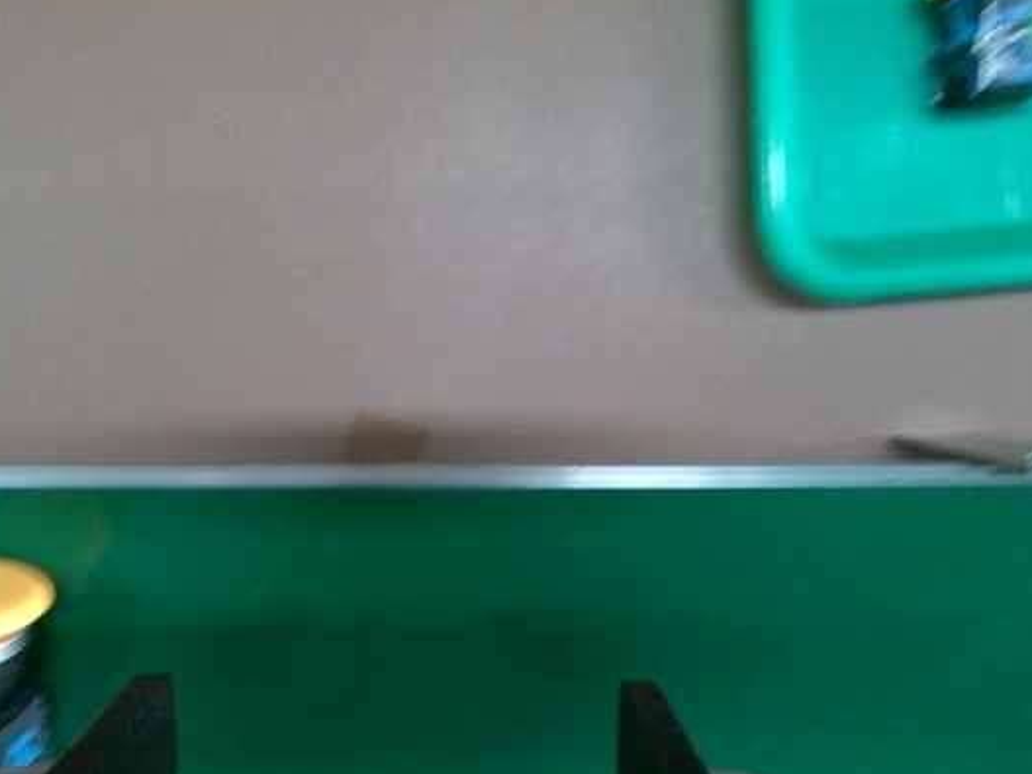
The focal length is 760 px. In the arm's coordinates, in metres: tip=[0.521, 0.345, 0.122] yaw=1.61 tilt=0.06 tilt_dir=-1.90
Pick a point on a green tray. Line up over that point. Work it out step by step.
Green tray: pixel (890, 196)
Where the gripper would land: (424, 612)
Gap right in the image ≈ 0.161 m
Gap up in the image ≈ 0.128 m
Image right, in the arm's axes = (cos(yaw), sin(yaw)) = (cos(1.61), sin(1.61)) = (-0.039, 0.999)
Image up, in the arm's axes = (-sin(yaw), cos(yaw)) = (-0.999, -0.039)
Move = gap right × image right + gap up × image up = 0.161 × (-0.039, 0.999) + 0.128 × (-0.999, -0.039) = (-0.134, 0.156) m
Target = tip + move = (0.521, 0.345) + (-0.134, 0.156) = (0.387, 0.501) m
Length of the move = √((-0.134)² + 0.156²) = 0.206 m
Already lined up (within 0.02 m)? 0.206 ≥ 0.02, so no
